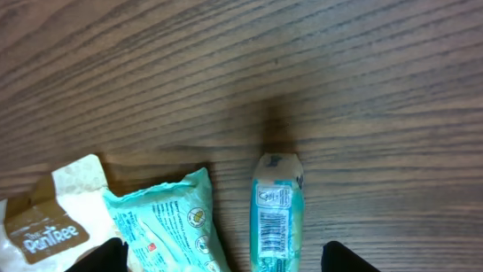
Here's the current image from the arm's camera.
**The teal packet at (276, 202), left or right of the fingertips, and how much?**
0.023 m to the right.

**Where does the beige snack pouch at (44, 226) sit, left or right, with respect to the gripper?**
Left.

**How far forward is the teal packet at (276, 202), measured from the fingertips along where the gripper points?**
0.052 m.

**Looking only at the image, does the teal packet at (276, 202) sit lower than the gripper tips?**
No.

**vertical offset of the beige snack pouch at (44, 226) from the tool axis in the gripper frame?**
0.086 m down.

